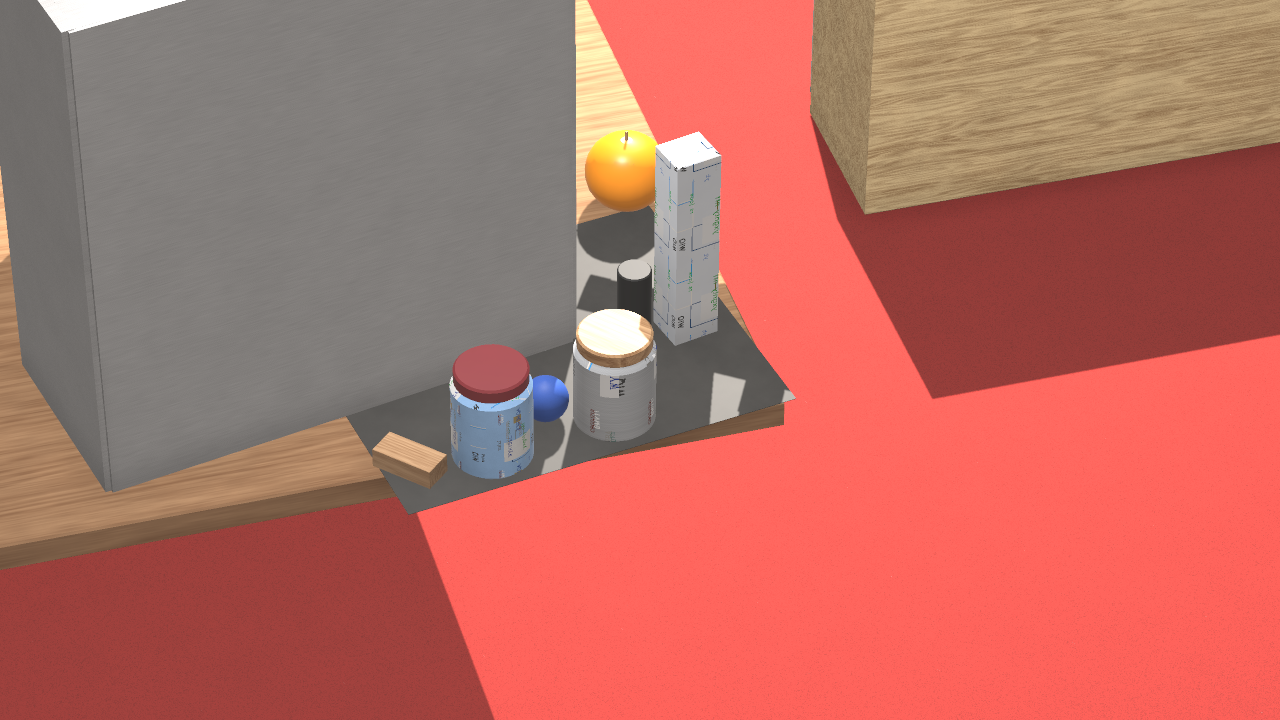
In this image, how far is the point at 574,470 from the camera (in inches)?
188.75

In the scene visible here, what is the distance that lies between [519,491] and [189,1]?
1.31m

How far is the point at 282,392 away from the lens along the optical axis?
3.87 m

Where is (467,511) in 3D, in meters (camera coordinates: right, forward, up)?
(-0.190, 4.740, -0.167)

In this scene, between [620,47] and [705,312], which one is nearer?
[705,312]

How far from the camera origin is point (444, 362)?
3.94 metres

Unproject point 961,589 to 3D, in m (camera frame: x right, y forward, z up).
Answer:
(0.347, 4.648, -0.248)

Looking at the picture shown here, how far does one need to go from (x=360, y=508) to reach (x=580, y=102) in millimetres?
663

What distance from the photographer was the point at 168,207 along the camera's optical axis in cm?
367.6

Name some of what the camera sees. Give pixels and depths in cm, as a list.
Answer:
- block (409, 460): 384.3 cm
- ball (549, 398): 388.7 cm

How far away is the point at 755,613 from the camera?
4.62m

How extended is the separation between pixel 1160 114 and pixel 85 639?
1.48 m

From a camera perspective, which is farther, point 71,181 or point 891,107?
point 891,107

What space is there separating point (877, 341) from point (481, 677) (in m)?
0.71

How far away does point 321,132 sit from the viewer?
12.169 ft

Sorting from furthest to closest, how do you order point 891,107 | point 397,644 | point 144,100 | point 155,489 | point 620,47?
point 620,47 → point 891,107 → point 397,644 → point 155,489 → point 144,100

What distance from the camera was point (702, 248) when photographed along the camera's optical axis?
3943mm

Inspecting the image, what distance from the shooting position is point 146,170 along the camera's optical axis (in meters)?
3.64
